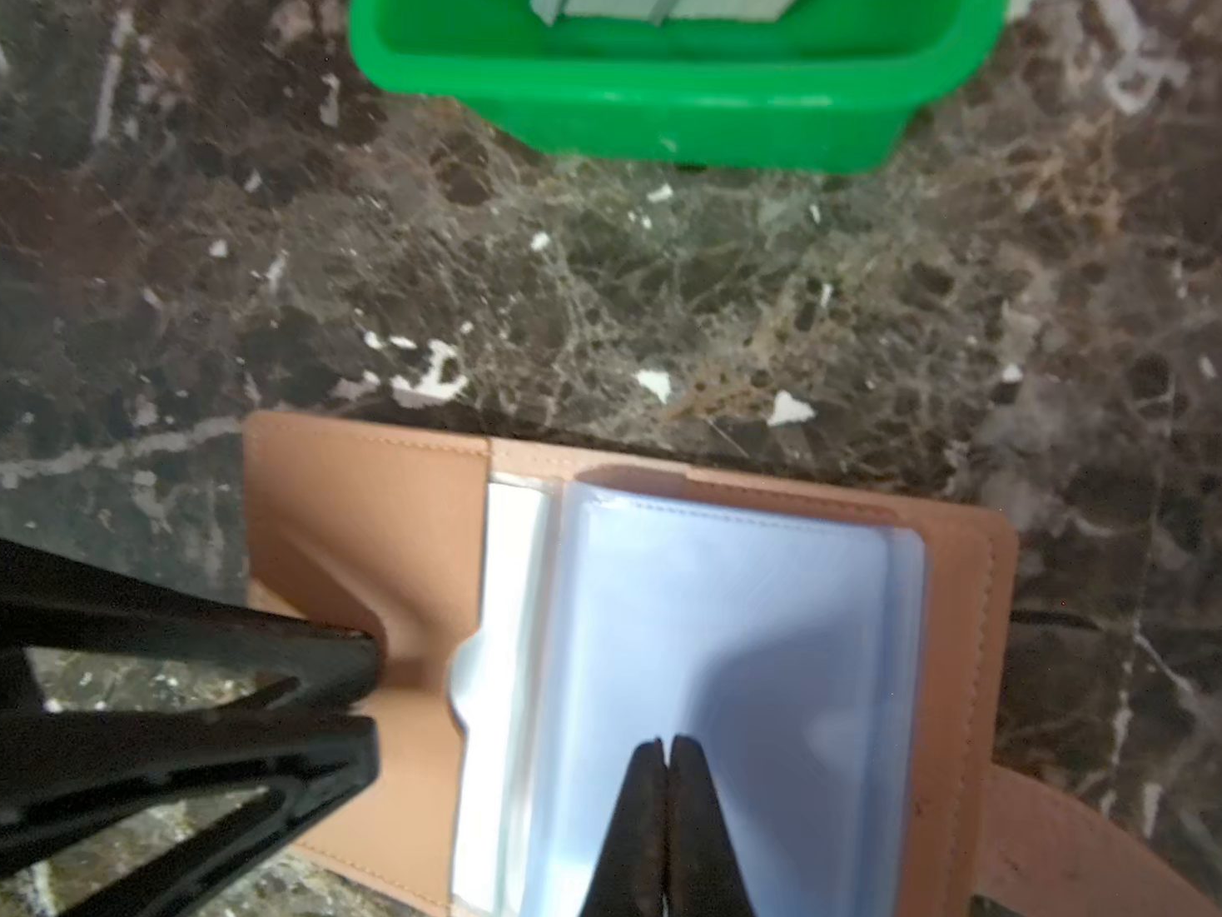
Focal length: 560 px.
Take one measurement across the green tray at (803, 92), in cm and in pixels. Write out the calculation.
Actual span ≈ 9.2 cm
Opposite edges: (353, 52), (988, 52)
Apparent span = 988 - 353 = 635 px
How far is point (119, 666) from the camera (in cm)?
16.6
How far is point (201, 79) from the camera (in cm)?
15.8
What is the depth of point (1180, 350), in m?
0.092
